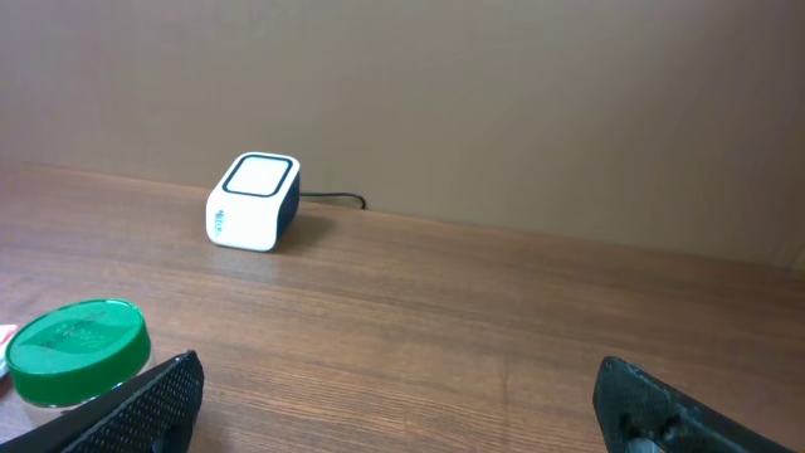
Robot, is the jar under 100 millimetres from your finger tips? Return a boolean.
False

